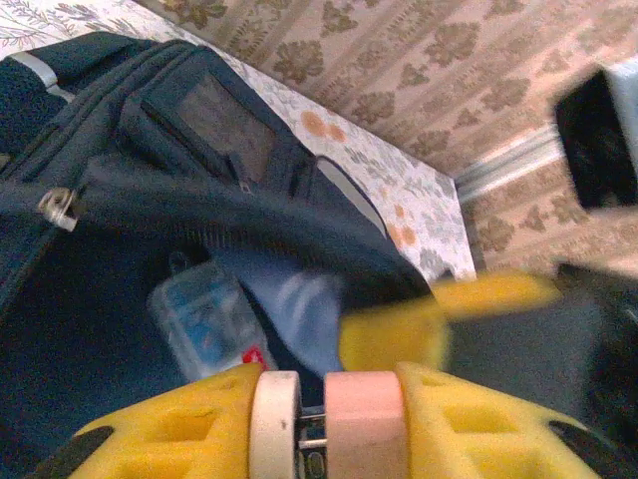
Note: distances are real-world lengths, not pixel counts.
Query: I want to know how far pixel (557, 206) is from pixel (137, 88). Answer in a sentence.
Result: It's about 64.7 centimeters.
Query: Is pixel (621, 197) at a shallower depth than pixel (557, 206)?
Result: Yes.
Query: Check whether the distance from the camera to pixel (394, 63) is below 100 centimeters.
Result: Yes.
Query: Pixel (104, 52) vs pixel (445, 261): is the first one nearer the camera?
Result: Yes.
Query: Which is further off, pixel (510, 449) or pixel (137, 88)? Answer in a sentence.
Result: Pixel (137, 88) is further away.
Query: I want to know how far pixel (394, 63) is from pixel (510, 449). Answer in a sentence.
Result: They're about 53.0 centimeters apart.
